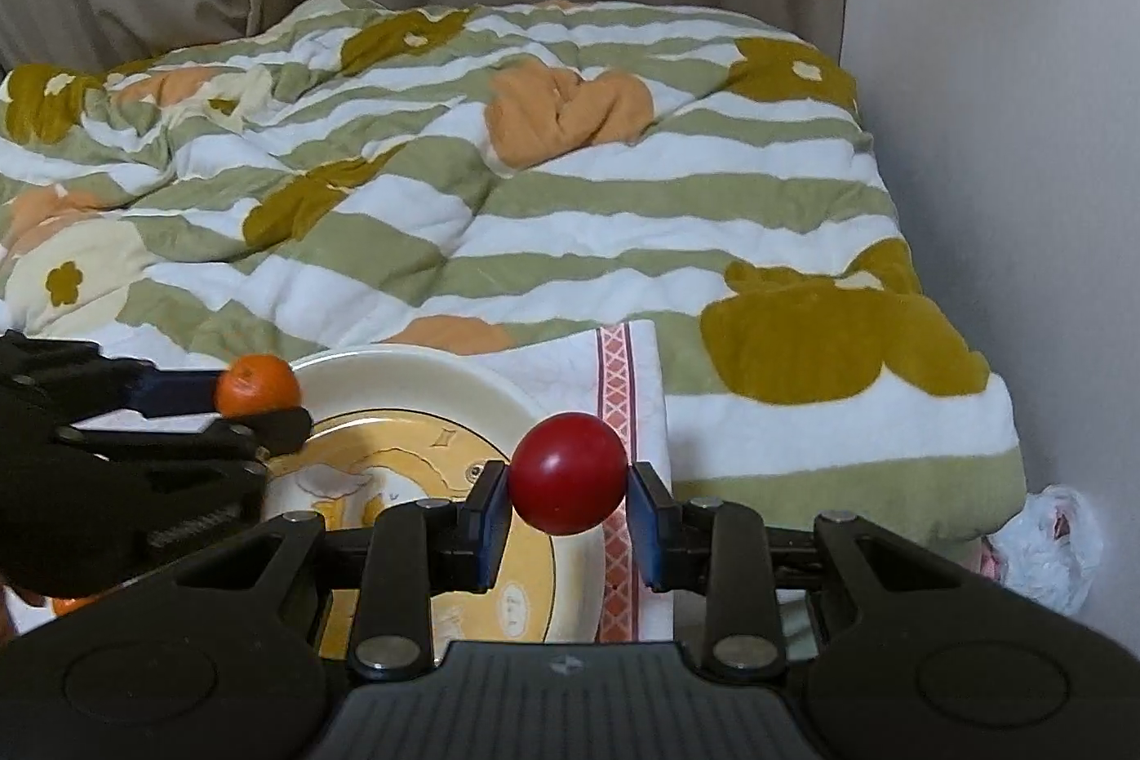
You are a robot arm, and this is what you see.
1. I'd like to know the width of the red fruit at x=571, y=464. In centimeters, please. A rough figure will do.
About 3 cm across.
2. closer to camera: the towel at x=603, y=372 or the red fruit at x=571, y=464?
Closer: the red fruit
